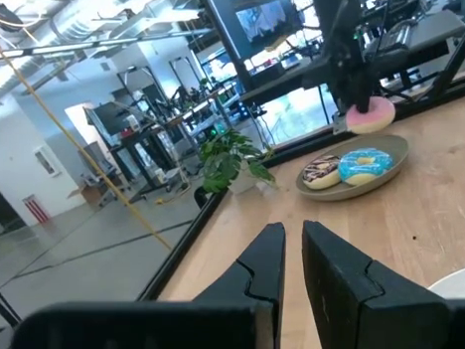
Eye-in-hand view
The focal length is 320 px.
Question: Considering the location of the grey plate at pixel (390, 144), what displacement along the camera's left/right, up/down and forward/back would the pink-iced donut at pixel (364, 123) need to reach it? [cm] A rough figure will do. Count left and down and forward as positive.
Answer: (-6, 3, 4)

Question: Does the blue-iced donut at pixel (367, 163) come in narrower than 4 centimetres? (yes/no)
Answer: no

Question: To get the blue-iced donut at pixel (367, 163) to the horizontal middle of the wrist-camera image, which way does it need to be moved sideways?
Answer: left

